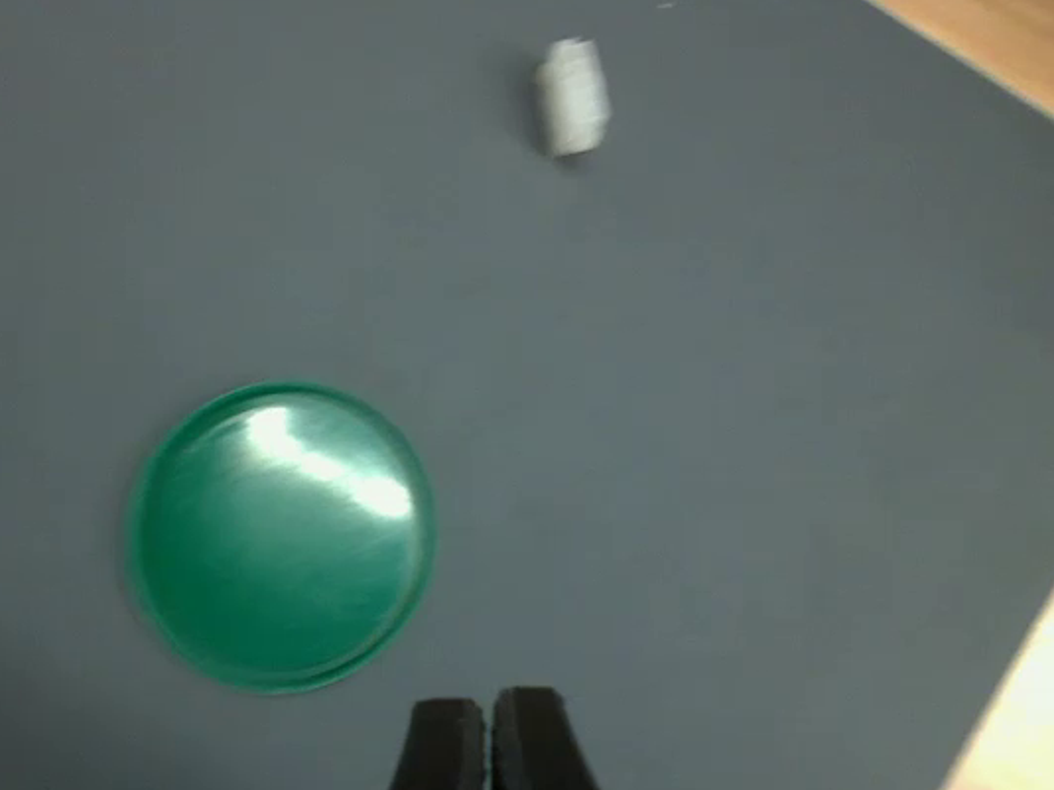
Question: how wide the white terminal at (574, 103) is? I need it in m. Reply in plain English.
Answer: The span of the white terminal at (574, 103) from edge to edge is 0.021 m.

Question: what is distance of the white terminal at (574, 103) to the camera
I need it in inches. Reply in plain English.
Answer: Measured from the camera, the white terminal at (574, 103) is 13.6 in away.

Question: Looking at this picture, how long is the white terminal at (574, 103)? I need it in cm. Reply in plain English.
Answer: Judging from the image, the white terminal at (574, 103) is about 3.2 cm long.

